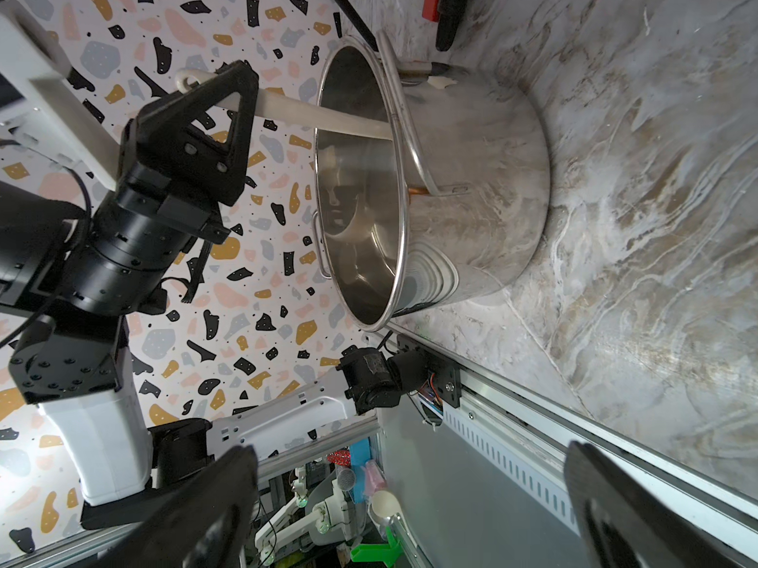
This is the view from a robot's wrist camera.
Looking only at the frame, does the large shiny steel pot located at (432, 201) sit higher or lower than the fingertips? higher
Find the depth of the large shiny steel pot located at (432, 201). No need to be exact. 25 cm
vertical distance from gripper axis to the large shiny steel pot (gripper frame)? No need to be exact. up by 2 cm
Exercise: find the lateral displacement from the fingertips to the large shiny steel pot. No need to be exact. right by 1 cm
